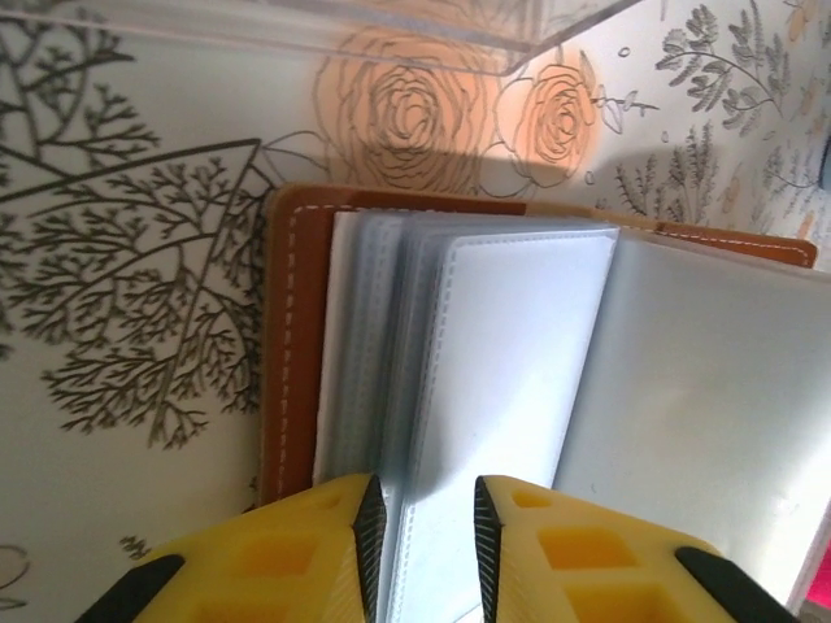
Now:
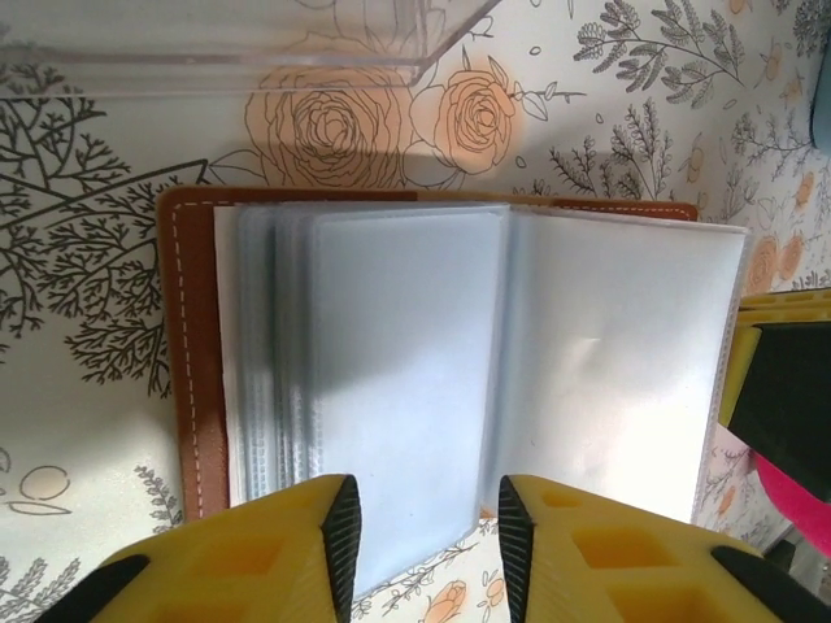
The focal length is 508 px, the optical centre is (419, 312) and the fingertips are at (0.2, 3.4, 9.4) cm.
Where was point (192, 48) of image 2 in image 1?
out of view
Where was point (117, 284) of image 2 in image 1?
[124, 301]
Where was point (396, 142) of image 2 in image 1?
[476, 141]
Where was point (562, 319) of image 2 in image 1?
[653, 363]
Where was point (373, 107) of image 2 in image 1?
[459, 95]
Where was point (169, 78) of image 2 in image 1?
[237, 21]
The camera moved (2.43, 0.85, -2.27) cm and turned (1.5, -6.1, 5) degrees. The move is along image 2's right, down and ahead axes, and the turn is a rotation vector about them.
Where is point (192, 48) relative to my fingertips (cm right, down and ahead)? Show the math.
In image 1: out of view, so can't triangulate
Estimated depth ≈ 9.1 cm
Right of the camera = (x - centre x) × depth / focal length = (192 - 419) × 9.1 / 508 = -4.1 cm
Down from the camera = (y - centre y) × depth / focal length = (48 - 312) × 9.1 / 508 = -4.7 cm
Offset = (right, down, depth) - fingertips = (-4.1, -4.7, 9.1) - (0.2, 3.4, 9.4) = (-4.3, -8.1, -0.3) cm
Would the fingertips close on that exact spot? no
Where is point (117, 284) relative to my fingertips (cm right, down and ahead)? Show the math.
In image 1: (124, 301)
Lens distortion: small
Without the rotation = (124, 301) rotated by (-1.5, 6.1, -5) degrees = (193, 337)
Shift in x = 193 - 117 = 76 px
Pixels from centre = 193 - 419 = -226 px
Depth = (focal length × move right - pixels from centre × move ahead) / shift = (508 × 2.43 - (-226) × (-2.27)) / 76 = (1234.44 - 513.02) / 76 = 721.42 / 76 = 9.5 cm
Right of the camera = (x - centre x) × depth / focal length = (117 - 419) × 9.5 / 508 = -5.6 cm
Down from the camera = (y - centre y) × depth / focal length = (284 - 312) × 9.5 / 508 = -0.5 cm
Offset = (right, down, depth) - fingertips = (-5.6, -0.5, 9.5) - (0.2, 3.4, 9.4) = (-5.8, -3.9, 0.1) cm
Would the fingertips close on that exact spot? no
